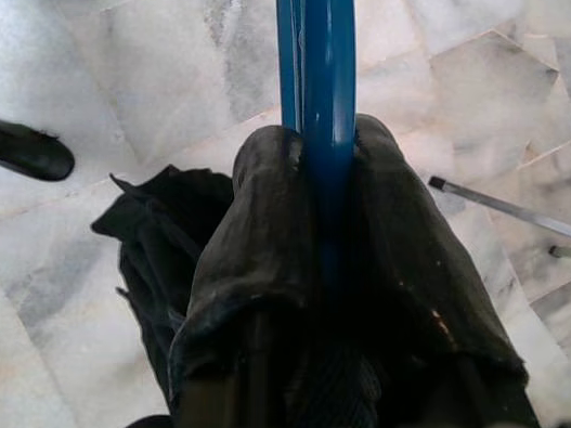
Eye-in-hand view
Q1. Report the point-to-point distance between the pale marble floor near (155, 67) and the spot at pixel (436, 179).
1) 28cm
2) 14cm
3) 57cm
A1. 3

Q2. depth from camera for the spot at pixel (436, 179)
1) 88cm
2) 142cm
A2. 1

Q3. Tell me if the spot at pixel (556, 269) is farther away than the spot at pixel (16, 410).
1) Yes
2) No
A3. 1

Q4. Work out how far the spot at pixel (556, 269) is from the spot at pixel (11, 9).
1) 229cm
2) 442cm
3) 119cm
4) 61cm
A4. 3

Q5. Guess how far the pale marble floor near (155, 67) is from the lens.
1) 71cm
2) 135cm
A5. 1

